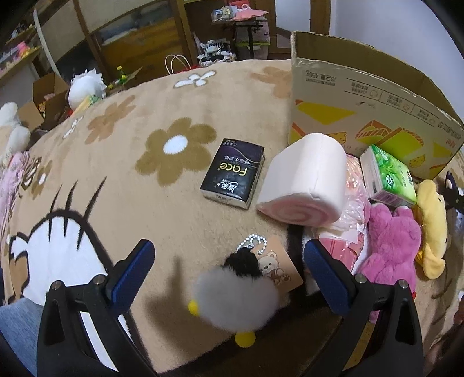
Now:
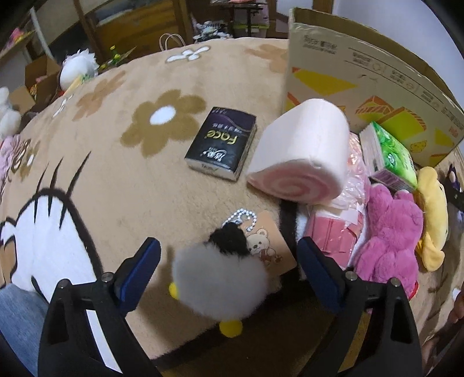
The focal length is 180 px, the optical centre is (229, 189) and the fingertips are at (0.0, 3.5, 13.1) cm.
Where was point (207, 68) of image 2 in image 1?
[214, 94]
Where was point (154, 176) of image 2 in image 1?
[171, 204]
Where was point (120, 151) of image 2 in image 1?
[136, 178]
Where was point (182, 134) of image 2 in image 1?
[196, 164]
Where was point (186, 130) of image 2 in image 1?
[199, 161]
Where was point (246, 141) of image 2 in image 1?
[255, 172]
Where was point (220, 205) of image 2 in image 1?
[234, 231]
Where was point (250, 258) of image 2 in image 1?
[262, 278]
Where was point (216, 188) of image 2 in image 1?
[230, 215]
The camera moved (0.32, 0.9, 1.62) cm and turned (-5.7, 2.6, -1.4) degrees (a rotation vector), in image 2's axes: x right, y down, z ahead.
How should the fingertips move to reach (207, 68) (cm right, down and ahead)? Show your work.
In image 1: (214, 94)
Lens distortion: too large to triangulate
Depth ≈ 24.5 cm
Right of the camera ≈ -3.7 cm
Down from the camera ≈ -20.0 cm
Offset = (right, down, depth) - fingertips = (-3.7, -20.0, 24.5) - (0.0, 3.5, 13.1) = (-3.7, -23.5, 11.4) cm
Between the fingers? no
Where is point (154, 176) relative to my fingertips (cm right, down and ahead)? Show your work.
In image 1: (171, 204)
Lens distortion: small
With the camera's turn undone = (171, 204) rotated by (5.7, -2.6, 1.4) degrees = (162, 185)
Parallax in y = 185 - 176 = 9 px, too small to triangulate
Depth ≈ 16.3 cm
Right of the camera ≈ -7.3 cm
Down from the camera ≈ -1.3 cm
Offset = (right, down, depth) - fingertips = (-7.3, -1.3, 16.3) - (0.0, 3.5, 13.1) = (-7.3, -4.8, 3.2) cm
Between the fingers? no
